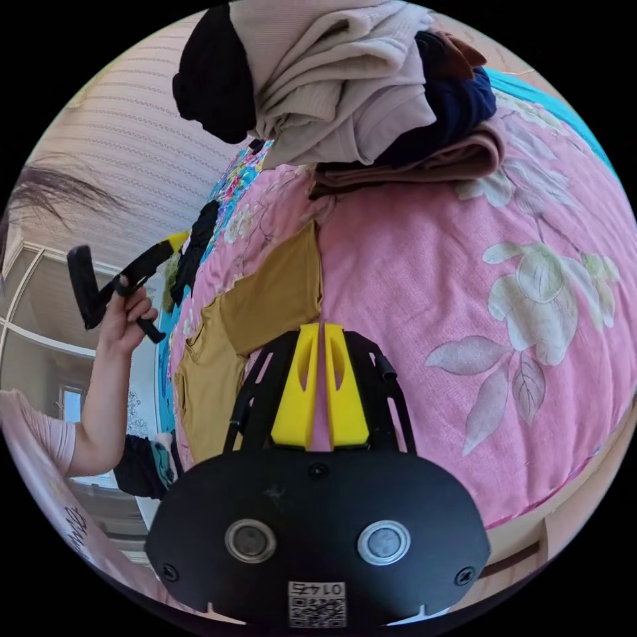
Where in the image do you see the yellow short sleeve, and how far from the camera (in inches)?
(265,306), 12.2 in
Depth-wise, which is further back, the spot at (383,166) or the spot at (243,353)?
spot at (243,353)
